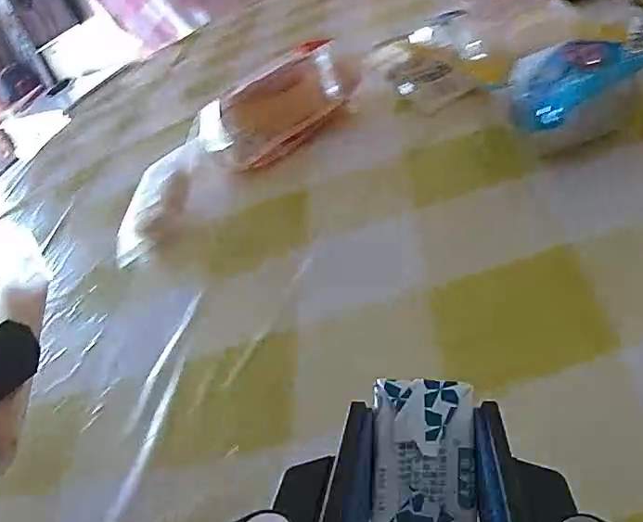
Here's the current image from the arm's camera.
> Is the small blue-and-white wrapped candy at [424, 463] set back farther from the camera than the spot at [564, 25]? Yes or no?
No.
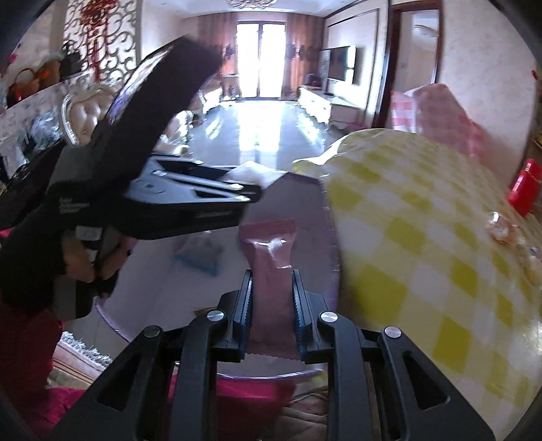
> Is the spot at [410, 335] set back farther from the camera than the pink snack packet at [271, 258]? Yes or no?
Yes.
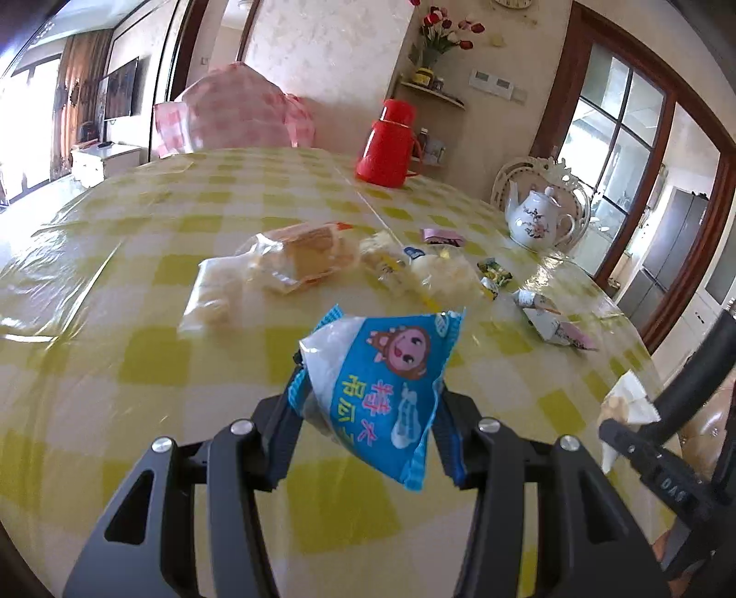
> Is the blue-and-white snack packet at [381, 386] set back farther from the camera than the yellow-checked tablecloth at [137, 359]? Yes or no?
No.
